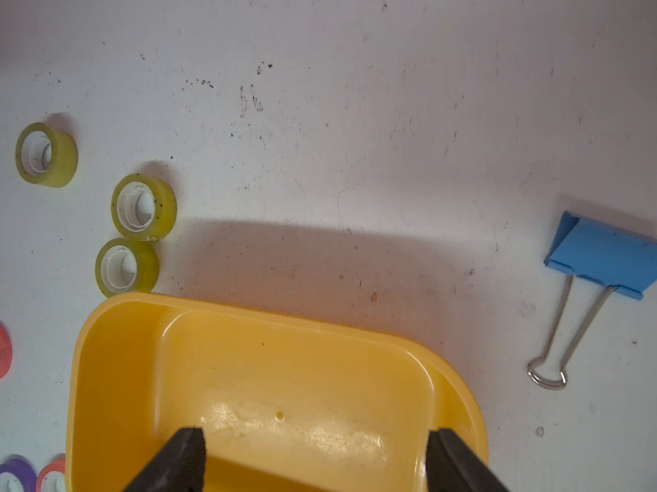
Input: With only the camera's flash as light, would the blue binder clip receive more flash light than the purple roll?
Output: yes
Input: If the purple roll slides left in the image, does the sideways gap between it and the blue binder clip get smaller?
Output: no
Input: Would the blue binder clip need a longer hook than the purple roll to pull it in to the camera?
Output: no
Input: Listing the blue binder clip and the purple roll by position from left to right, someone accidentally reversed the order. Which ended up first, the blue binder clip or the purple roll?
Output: the blue binder clip
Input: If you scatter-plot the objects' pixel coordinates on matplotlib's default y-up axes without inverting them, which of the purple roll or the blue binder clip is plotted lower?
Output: the blue binder clip
